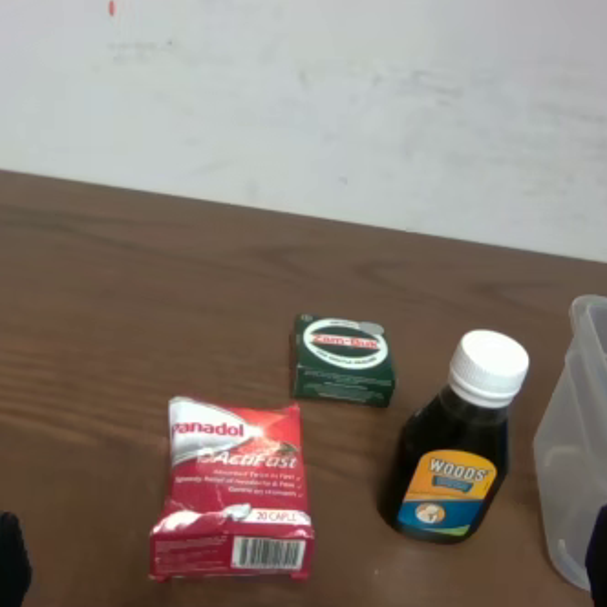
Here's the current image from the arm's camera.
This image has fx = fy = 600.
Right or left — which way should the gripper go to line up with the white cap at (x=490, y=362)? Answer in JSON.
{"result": "right"}
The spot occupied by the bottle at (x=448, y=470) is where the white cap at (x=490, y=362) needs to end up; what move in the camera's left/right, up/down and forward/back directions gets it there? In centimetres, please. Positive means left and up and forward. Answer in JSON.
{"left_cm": 1.0, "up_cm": -5.0, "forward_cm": 2.8}
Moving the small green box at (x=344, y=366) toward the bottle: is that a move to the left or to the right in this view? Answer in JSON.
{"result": "right"}
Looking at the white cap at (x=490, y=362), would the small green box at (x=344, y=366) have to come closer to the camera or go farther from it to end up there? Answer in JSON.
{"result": "closer"}
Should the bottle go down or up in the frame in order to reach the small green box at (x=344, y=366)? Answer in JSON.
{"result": "up"}
